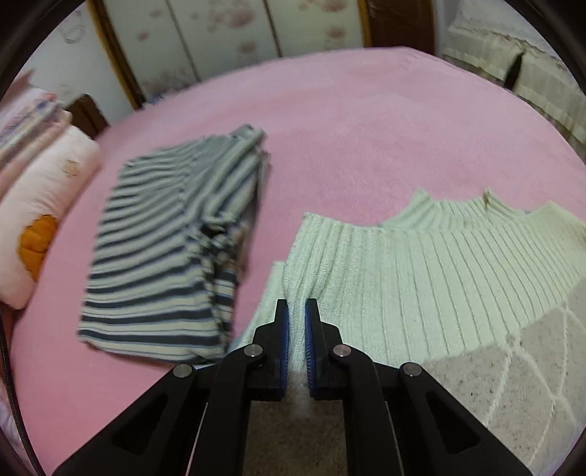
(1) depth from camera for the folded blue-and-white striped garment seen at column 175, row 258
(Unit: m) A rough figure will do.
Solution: 0.15 m.
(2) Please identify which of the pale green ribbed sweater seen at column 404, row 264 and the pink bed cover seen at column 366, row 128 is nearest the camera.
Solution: The pale green ribbed sweater.
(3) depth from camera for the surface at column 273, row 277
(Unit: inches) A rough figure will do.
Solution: 6 in.
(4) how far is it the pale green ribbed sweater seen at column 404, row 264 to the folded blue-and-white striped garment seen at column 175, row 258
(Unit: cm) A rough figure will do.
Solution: 16 cm.
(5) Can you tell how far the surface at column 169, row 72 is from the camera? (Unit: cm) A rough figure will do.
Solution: 138 cm.
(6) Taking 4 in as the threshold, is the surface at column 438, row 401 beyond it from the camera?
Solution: No.
